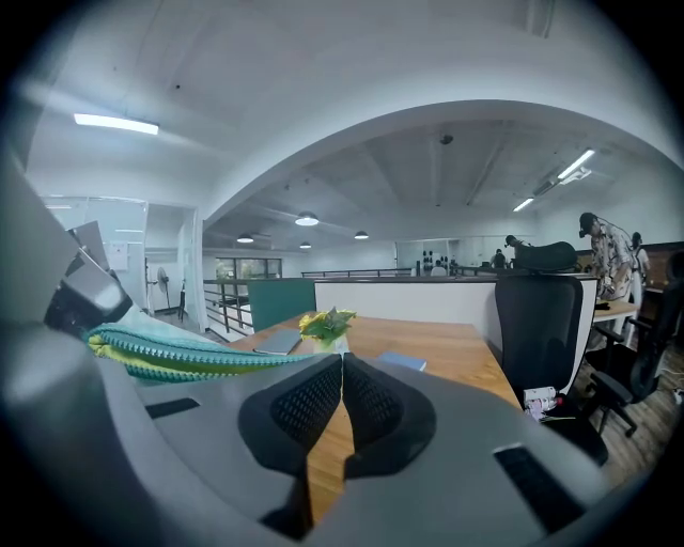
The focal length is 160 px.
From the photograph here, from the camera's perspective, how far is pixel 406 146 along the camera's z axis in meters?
2.558

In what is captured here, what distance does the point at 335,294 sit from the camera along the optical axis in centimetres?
102.5

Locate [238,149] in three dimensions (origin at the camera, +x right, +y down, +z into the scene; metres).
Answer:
(-1.581, -1.885, 1.797)

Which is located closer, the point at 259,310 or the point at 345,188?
the point at 259,310

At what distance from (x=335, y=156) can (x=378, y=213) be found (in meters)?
2.910

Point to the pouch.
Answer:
(182, 353)

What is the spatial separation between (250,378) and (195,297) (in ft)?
11.523

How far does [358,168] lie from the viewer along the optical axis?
3247 mm

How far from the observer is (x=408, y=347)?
1.774ft

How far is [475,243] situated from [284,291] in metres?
5.841

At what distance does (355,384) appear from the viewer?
0.088 m

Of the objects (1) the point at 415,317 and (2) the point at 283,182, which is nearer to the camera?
(1) the point at 415,317

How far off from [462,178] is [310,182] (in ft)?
12.629

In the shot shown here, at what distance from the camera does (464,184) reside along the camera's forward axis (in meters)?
3.424

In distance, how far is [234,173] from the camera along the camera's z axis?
73.13 inches

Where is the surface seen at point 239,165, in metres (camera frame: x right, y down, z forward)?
(-1.471, -1.545, 1.782)

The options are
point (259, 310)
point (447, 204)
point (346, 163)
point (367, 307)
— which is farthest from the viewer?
point (447, 204)

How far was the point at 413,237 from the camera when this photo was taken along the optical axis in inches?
205.00
